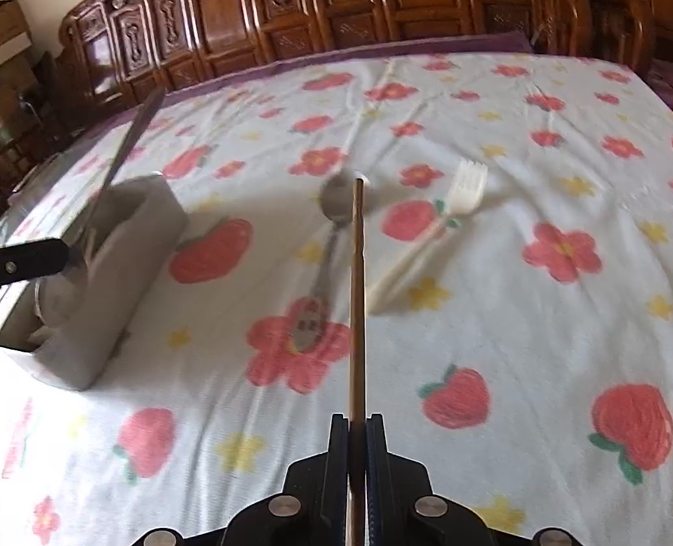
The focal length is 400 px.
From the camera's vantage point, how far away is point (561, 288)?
21.5 cm

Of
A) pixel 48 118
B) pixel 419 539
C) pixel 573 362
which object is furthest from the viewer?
pixel 48 118

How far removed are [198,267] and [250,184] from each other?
0.372ft

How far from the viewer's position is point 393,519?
0.224 ft

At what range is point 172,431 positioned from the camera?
8.40 inches

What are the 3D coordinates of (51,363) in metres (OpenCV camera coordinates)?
(-0.207, 0.057, 0.230)

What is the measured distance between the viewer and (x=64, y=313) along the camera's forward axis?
23.6 cm

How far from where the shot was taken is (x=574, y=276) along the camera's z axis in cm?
21.8

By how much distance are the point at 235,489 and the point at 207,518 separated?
2.3 centimetres

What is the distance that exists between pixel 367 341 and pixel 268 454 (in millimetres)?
84

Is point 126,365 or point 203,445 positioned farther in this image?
point 126,365

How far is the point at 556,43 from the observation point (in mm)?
701

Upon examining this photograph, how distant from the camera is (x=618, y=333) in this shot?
0.183m

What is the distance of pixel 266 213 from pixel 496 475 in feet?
0.898

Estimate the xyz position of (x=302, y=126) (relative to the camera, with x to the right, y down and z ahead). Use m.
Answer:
(-0.042, -0.179, 0.462)

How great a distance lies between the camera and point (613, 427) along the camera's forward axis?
150 mm

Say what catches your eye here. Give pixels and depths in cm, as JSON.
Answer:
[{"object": "brown chopstick", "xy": [357, 308], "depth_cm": 14.9}]

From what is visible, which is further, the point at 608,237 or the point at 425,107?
the point at 425,107
